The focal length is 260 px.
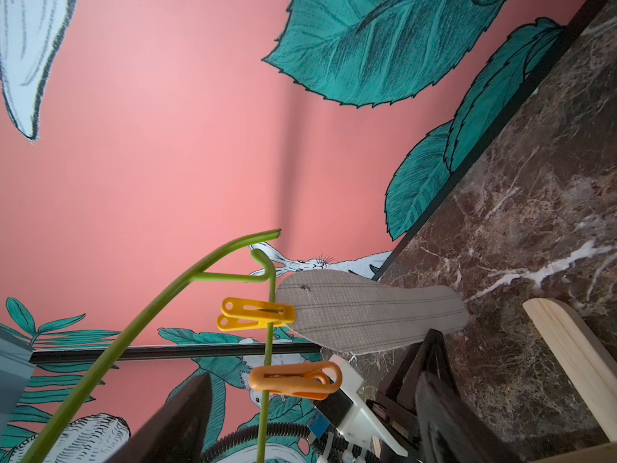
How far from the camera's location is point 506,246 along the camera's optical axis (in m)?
0.277

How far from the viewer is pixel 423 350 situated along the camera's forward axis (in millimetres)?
260

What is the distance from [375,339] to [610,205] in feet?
0.679

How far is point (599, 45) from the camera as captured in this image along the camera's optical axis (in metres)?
0.211

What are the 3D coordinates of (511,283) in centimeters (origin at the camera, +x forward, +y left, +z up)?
(26.9, -21.3, -5.1)

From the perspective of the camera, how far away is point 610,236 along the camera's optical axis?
0.196 meters

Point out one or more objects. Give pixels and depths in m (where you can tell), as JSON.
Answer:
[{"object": "light grey shoe insole", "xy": [364, 316], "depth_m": 0.234}, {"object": "yellow clip", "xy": [256, 314]}, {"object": "lime-green hanger", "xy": [184, 281]}, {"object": "orange clip", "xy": [296, 381]}]

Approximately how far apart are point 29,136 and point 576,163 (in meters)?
0.573

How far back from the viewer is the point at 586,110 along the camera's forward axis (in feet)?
0.711

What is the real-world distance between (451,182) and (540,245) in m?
0.154

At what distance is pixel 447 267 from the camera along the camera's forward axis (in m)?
0.358

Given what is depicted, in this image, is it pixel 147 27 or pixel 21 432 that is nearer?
pixel 147 27

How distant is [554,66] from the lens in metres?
0.243

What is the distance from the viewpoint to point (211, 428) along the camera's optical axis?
818 millimetres

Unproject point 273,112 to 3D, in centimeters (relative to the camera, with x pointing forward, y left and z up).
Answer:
(30.9, 4.1, 13.0)

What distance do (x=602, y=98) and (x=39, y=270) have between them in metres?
0.871

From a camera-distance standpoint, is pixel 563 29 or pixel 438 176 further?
pixel 438 176

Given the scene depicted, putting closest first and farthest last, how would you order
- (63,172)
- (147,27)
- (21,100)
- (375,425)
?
1. (375,425)
2. (147,27)
3. (21,100)
4. (63,172)
